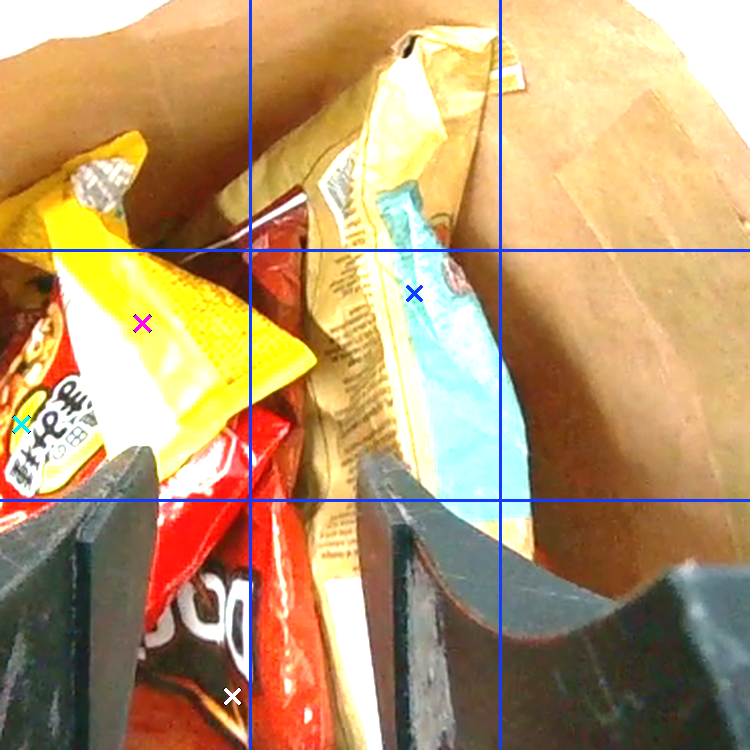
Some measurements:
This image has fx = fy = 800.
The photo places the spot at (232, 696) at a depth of 259 mm.
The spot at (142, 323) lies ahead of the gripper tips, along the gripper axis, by 72 mm.
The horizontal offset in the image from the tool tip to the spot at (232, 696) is 15 mm to the left.
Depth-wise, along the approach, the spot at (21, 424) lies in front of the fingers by 67 mm.
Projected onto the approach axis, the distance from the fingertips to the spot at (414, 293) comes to 56 mm.
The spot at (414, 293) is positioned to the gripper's right.
